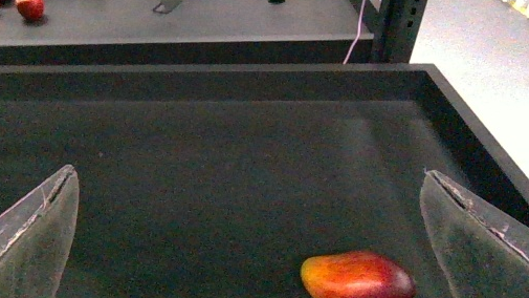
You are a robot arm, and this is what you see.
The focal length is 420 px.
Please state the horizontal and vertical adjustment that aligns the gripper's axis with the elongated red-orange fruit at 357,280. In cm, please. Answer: right 15.0 cm, then down 34.3 cm
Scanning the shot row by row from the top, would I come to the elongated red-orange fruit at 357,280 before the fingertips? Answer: no
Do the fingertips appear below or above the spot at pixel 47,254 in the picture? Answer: above
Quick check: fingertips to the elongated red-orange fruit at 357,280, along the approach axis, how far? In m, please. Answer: 0.217 m
